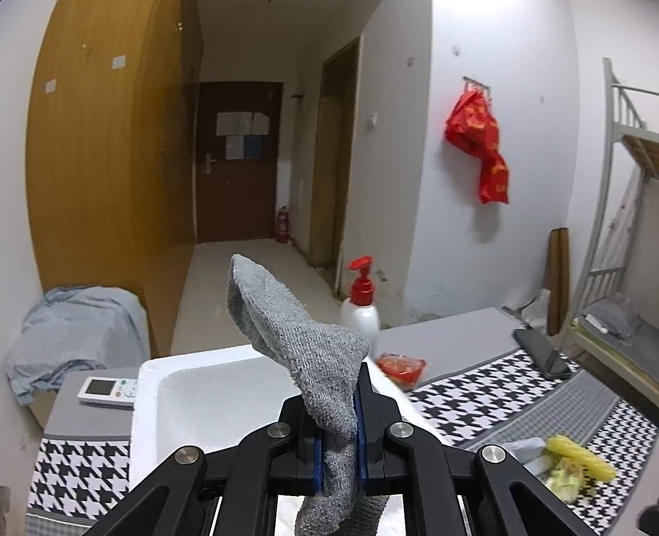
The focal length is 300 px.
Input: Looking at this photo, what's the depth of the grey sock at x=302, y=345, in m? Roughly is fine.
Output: Around 0.08 metres.
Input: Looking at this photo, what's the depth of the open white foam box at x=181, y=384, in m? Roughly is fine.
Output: Around 0.19 metres.
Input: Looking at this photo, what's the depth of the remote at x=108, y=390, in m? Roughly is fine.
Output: Around 0.32 metres.
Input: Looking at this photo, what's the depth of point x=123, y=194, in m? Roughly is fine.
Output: Around 1.00 metres.
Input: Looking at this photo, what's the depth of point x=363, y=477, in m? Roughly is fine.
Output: Around 0.06 metres.
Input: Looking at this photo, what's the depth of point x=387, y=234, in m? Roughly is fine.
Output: Around 1.65 metres.
